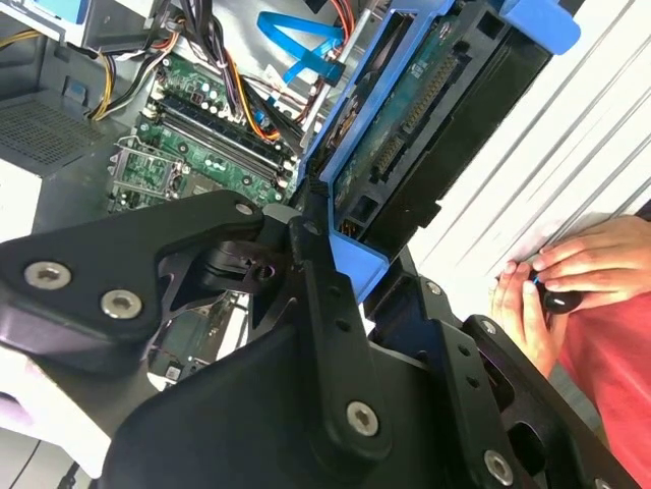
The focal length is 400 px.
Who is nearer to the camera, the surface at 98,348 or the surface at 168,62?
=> surface at 98,348
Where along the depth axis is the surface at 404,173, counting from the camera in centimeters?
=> 11.7
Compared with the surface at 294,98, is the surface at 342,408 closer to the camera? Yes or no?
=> Yes.
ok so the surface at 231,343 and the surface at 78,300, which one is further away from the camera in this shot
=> surface at 231,343
